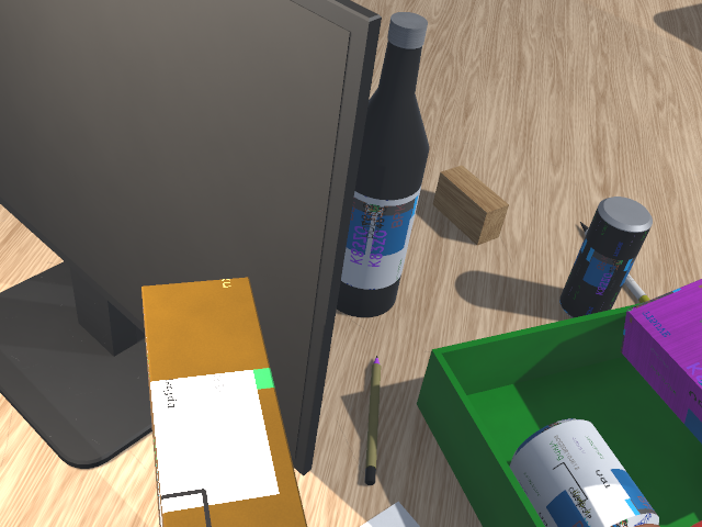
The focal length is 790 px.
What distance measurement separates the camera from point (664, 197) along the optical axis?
103.1 centimetres

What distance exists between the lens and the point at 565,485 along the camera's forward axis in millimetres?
594

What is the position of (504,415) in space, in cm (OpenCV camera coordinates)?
(14.0, 13.9, 72.6)

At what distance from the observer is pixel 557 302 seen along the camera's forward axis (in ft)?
2.801

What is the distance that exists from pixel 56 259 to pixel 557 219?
57.7 cm

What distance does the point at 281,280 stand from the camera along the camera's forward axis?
1.480 feet

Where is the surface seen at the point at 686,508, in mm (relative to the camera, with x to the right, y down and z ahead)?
(285, 209, 675)

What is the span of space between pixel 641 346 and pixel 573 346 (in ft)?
0.220

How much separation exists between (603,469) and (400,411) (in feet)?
0.626

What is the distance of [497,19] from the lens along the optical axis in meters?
1.381

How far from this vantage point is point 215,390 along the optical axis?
354 mm

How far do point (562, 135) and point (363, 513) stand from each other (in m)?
0.674

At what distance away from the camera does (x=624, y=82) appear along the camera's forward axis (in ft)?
4.132

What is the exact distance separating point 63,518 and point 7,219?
0.373 metres

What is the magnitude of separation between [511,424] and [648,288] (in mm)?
281

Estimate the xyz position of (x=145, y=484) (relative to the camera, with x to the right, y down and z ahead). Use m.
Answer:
(-0.164, 0.177, 0.633)

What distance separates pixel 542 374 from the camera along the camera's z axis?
765 mm

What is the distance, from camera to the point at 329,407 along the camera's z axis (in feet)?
2.335
